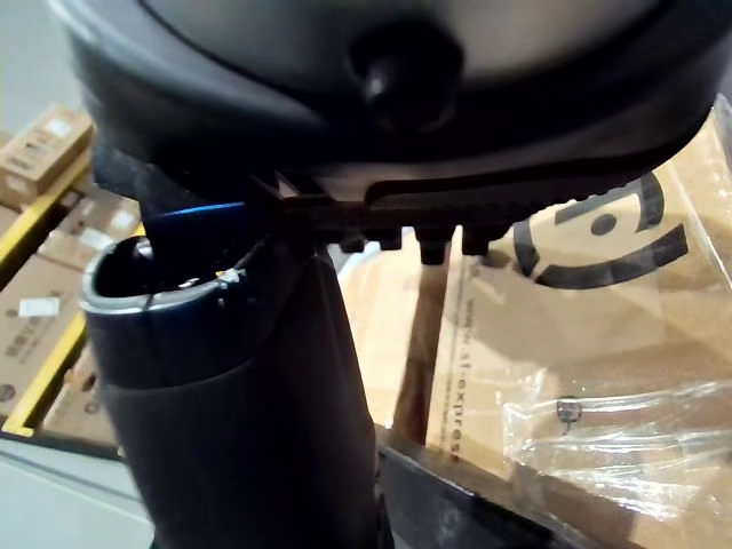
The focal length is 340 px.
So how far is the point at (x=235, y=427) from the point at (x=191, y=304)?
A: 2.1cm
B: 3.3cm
A
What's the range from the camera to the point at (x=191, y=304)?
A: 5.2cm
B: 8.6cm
A
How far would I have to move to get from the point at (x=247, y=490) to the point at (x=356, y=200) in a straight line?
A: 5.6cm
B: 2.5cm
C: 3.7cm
A
